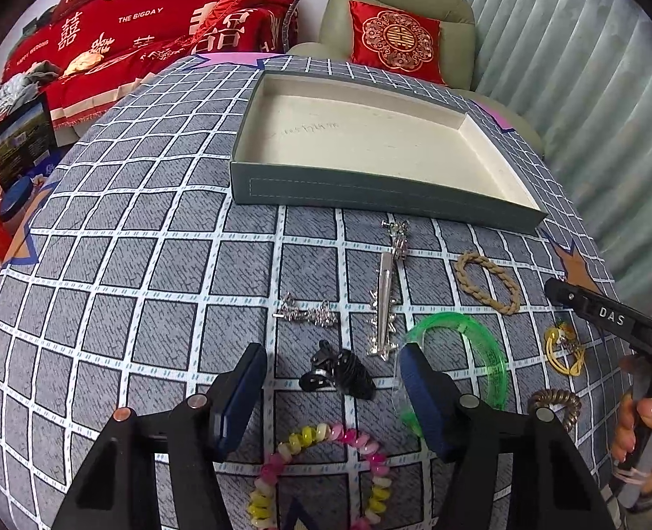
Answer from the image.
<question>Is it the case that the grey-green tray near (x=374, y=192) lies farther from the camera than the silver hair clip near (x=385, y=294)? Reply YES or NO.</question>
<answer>YES.</answer>
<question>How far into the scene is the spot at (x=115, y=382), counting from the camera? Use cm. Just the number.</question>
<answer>10.0</answer>
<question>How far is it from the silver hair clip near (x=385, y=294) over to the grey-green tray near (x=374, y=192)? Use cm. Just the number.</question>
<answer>7.1</answer>
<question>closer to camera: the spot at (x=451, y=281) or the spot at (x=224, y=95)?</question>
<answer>spot at (x=451, y=281)</answer>
